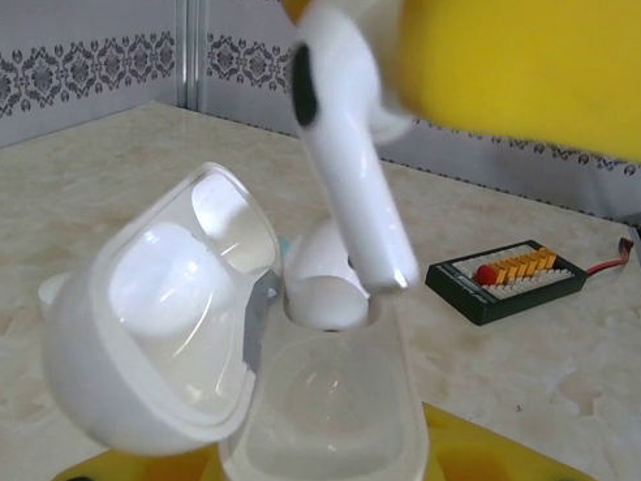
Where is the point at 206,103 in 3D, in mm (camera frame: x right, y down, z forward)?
(-198, -237, 887)

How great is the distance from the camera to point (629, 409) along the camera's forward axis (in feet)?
1.15

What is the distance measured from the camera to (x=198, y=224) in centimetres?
7.6

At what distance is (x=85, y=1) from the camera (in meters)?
0.64

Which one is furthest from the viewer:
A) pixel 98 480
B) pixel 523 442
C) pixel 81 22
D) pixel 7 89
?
pixel 81 22

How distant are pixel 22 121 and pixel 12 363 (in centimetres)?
39.9

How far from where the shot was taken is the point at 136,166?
593mm

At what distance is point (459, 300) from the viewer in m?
0.42

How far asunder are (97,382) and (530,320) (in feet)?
1.42

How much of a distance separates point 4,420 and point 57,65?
0.50m

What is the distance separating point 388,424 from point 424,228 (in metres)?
0.51

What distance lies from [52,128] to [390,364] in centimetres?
70.0

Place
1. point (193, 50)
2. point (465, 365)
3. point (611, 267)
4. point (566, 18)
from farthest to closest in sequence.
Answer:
point (193, 50), point (611, 267), point (465, 365), point (566, 18)

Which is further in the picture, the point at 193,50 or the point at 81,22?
the point at 193,50

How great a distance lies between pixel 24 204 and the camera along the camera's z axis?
1.582ft

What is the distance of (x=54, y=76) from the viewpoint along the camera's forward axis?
62.9 centimetres

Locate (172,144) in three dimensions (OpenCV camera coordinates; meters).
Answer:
(-0.193, -0.126, 0.667)

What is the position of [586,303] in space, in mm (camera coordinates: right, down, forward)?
(240, 56, 460)

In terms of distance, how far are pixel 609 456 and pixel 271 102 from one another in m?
0.69

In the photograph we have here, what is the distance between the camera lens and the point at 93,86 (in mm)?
693

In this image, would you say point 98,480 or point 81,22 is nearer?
point 98,480

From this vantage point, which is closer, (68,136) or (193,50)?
(68,136)

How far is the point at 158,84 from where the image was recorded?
2.677 feet
